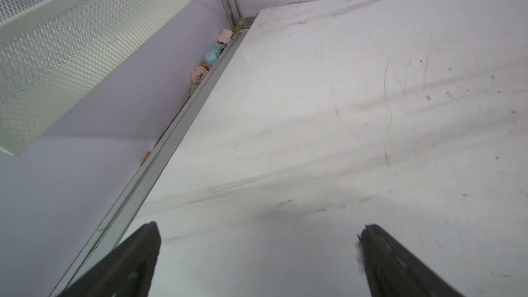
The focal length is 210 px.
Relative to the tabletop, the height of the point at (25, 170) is 2.9 inches.
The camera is 7.8 inches above the tabletop.
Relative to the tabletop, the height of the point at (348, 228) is 0.0 inches.
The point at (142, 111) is 0.6 inches above the tabletop.
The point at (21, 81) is 6.4 inches above the tabletop.
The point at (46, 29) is 7.0 inches above the tabletop.
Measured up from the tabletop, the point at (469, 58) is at 0.0 inches.
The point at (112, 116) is 1.8 inches above the tabletop.
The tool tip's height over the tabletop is 3.8 inches.
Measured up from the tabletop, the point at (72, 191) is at 0.8 inches.
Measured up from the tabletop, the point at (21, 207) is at 2.0 inches.
